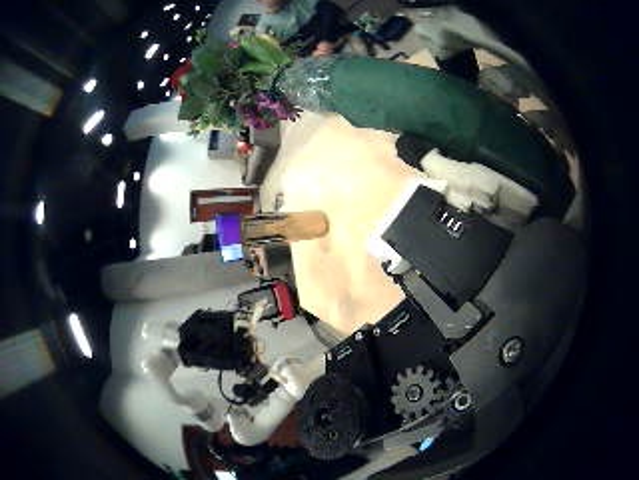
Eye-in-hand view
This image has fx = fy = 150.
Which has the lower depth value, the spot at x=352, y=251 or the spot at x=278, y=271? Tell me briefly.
It looks like the spot at x=352, y=251 is nearer.
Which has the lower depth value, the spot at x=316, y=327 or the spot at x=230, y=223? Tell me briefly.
It looks like the spot at x=230, y=223 is nearer.
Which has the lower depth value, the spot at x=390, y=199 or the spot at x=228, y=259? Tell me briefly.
It looks like the spot at x=390, y=199 is nearer.
